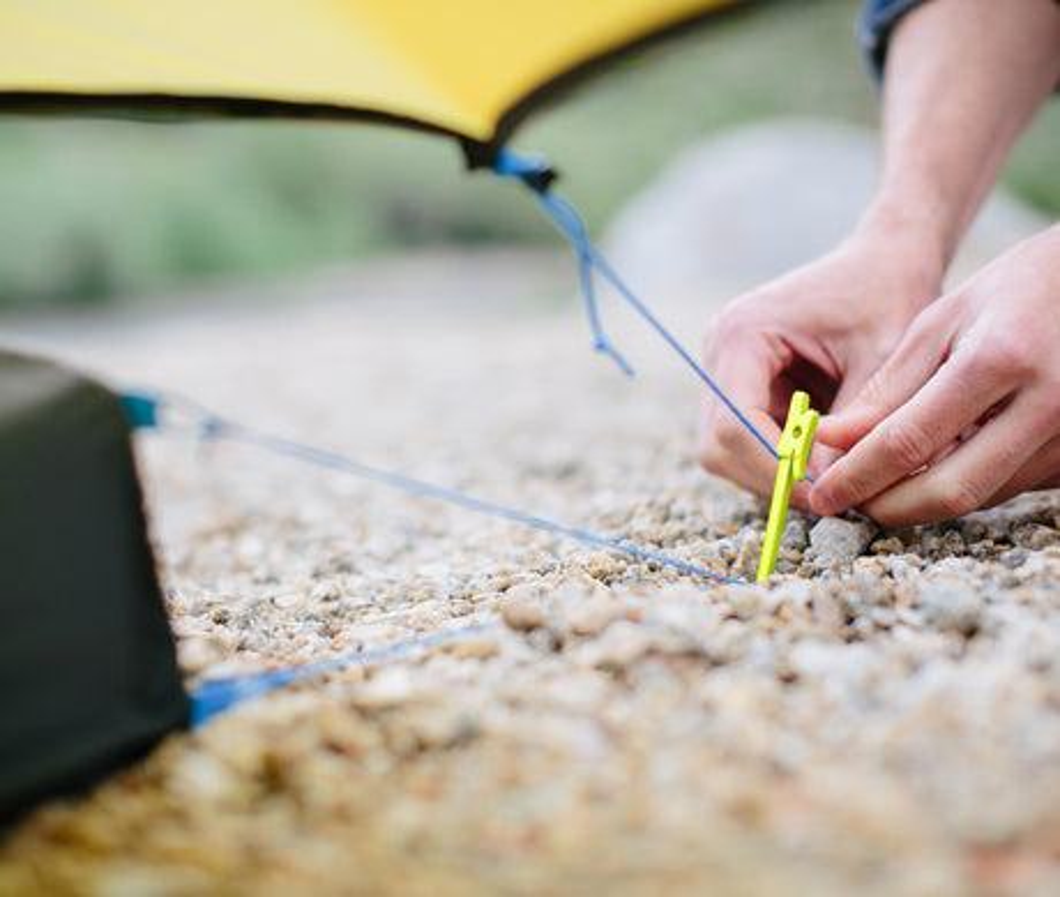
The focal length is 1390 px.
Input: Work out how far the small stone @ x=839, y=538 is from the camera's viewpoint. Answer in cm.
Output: 70.8 cm
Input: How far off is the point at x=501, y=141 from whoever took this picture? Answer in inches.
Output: 29.6 in
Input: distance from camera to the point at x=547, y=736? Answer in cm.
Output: 54.5 cm
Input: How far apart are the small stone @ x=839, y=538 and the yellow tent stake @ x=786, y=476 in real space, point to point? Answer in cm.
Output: 5.2 cm
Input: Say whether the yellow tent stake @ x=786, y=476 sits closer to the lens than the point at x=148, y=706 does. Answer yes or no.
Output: no
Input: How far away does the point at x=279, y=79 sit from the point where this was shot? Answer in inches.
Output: 28.5 in
